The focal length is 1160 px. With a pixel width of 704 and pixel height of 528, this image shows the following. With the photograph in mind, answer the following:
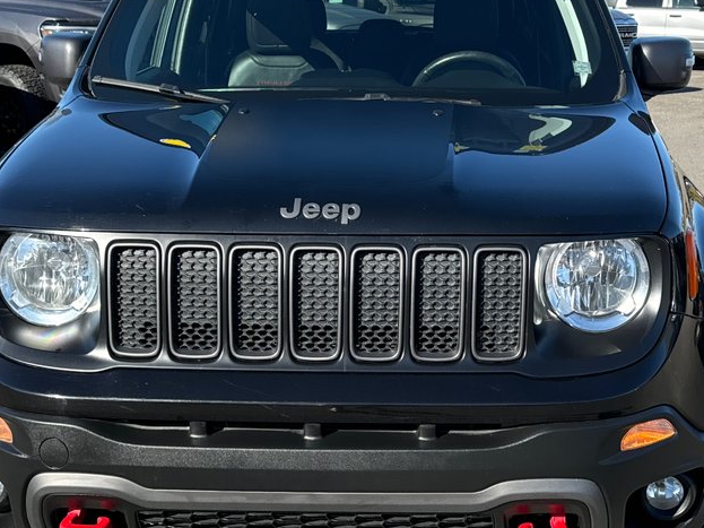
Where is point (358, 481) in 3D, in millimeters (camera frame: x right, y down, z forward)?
(15, 455, 2450)

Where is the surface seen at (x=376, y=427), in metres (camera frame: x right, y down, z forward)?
(0.05, 0.35, 2.48)

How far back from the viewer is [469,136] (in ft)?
9.95

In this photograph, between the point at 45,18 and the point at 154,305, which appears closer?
the point at 154,305

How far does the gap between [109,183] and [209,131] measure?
454 millimetres

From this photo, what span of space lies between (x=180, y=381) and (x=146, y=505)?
271 millimetres

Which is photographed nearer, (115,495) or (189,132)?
(115,495)

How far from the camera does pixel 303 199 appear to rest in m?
2.57

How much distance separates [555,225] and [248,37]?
1.73 meters

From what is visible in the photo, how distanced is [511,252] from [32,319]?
1.07 meters

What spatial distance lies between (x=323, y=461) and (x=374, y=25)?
6.16 feet

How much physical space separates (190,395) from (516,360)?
2.29 feet

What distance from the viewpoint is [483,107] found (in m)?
3.38

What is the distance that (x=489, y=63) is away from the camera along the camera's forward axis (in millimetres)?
3731

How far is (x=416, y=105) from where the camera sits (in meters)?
3.33

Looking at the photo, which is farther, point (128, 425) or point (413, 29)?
point (413, 29)

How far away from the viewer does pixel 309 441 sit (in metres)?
2.47

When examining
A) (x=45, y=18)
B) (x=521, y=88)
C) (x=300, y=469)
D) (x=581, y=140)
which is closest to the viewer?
(x=300, y=469)

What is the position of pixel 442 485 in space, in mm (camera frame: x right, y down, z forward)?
(190, 464, 2445)

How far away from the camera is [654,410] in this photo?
2.49m

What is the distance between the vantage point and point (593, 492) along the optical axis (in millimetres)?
2463

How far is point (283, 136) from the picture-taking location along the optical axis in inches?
118

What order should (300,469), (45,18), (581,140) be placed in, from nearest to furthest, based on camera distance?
(300,469)
(581,140)
(45,18)
